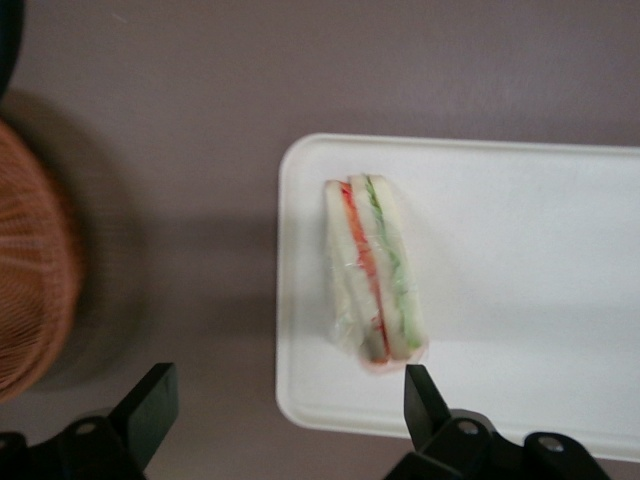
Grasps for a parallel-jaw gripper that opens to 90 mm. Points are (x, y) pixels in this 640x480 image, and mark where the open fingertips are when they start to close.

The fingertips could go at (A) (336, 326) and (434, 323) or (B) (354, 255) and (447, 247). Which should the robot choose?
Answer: A

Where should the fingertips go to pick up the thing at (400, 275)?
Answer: [[338, 329], [430, 312]]

